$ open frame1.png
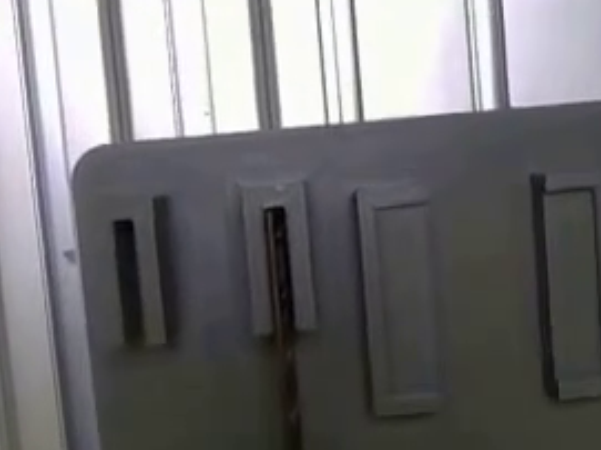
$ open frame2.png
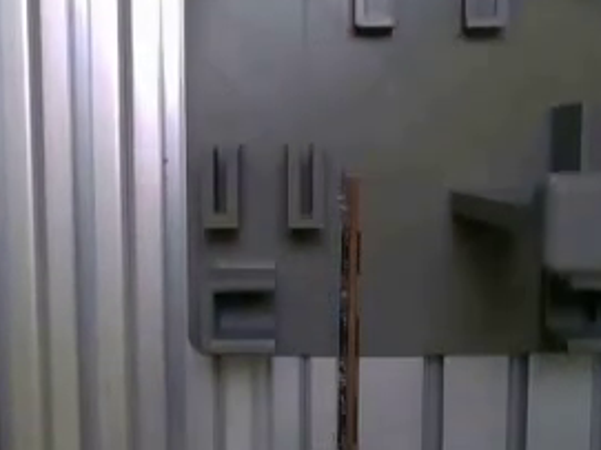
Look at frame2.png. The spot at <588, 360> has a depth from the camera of 40.3 cm.
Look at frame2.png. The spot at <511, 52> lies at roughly 38.6 cm from the camera.
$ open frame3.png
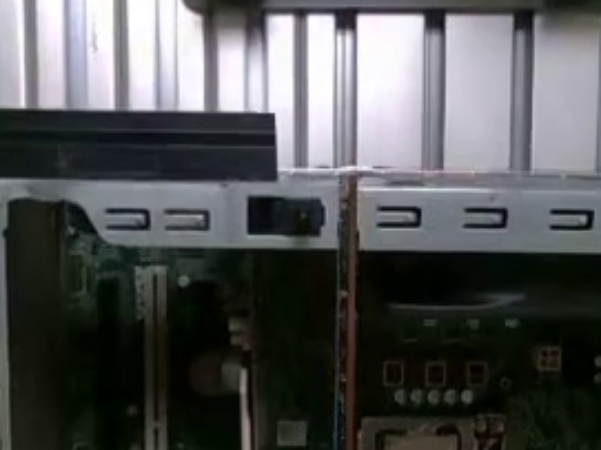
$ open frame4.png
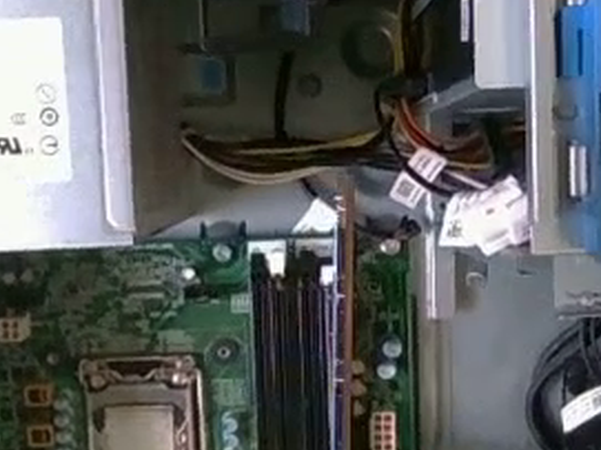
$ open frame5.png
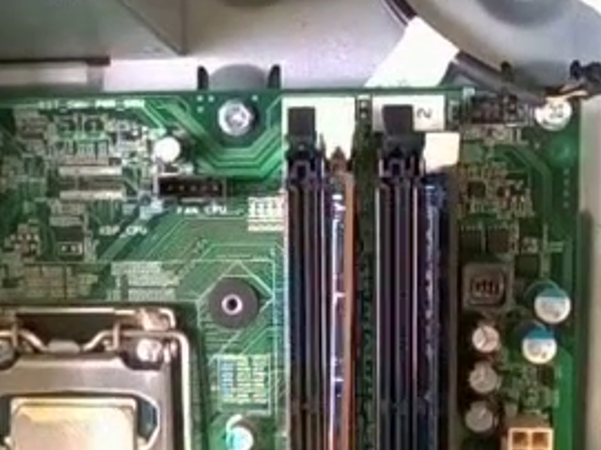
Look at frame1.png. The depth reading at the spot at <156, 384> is 22.9 cm.
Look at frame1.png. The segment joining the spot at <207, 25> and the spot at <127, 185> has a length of 4.8 cm.
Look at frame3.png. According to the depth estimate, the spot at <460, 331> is 38.9 cm from the camera.
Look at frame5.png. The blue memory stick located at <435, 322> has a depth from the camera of 19.2 cm.
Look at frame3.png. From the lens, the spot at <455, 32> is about 38.9 cm away.
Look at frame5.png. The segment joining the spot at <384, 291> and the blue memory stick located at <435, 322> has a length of 1.3 cm.
